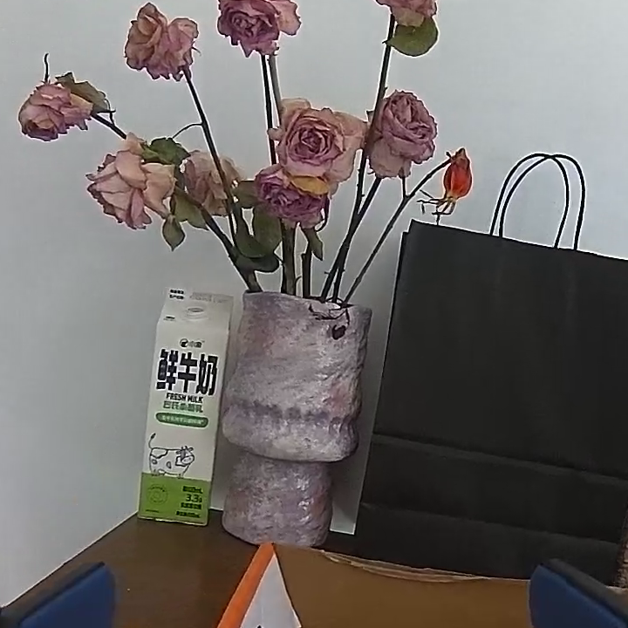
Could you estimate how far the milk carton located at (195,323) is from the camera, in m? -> 0.64
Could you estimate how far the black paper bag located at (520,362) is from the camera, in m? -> 0.59
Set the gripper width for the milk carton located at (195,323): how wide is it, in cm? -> 7
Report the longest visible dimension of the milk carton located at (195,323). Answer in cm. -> 23
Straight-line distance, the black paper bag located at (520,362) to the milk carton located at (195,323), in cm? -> 32
